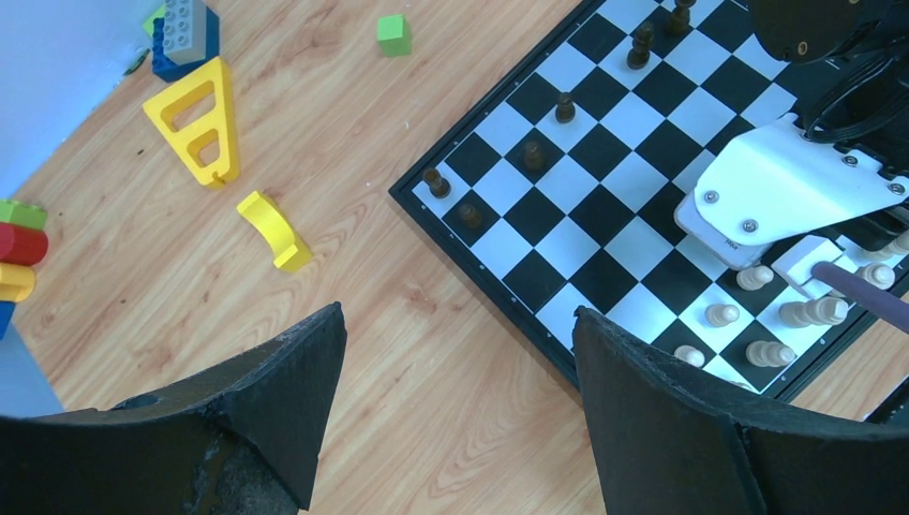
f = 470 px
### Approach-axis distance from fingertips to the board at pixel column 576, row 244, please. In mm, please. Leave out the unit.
151

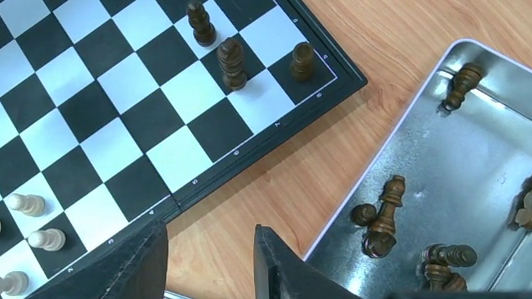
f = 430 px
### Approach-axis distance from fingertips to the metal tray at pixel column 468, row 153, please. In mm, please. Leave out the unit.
126

